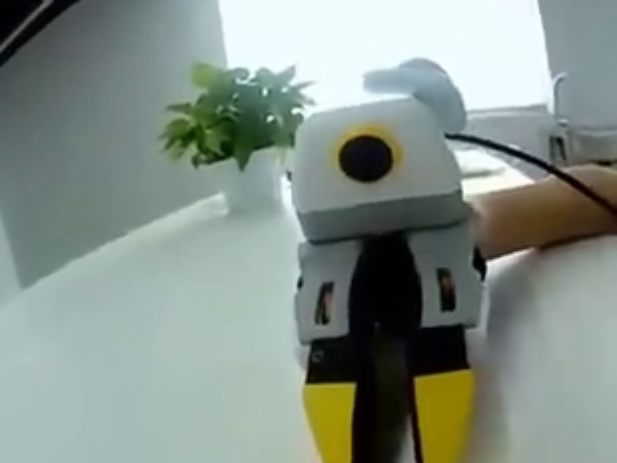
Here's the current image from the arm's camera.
**What is the distance between the camera and the potted plant at x=242, y=126? Use millimetres. Roughly is fine. Answer in JSON.**
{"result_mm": 910}

**What is the distance between the camera and the spot at x=200, y=384? Use millimetres. Roughly is fine. Answer in JSON.**
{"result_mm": 240}

**What is the distance between the camera and the spot at x=108, y=46? Use millimetres. Roughly is fine. Answer in JSON.**
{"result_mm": 2480}

**What is the distance between the camera and the spot at x=148, y=324? Use millimetres. Roughly is fine. Answer in JSON.**
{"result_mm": 373}

**What is the distance between the camera and the spot at x=360, y=154? Use millimetres. Roughly is fine. Answer in JSON.**
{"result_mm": 175}

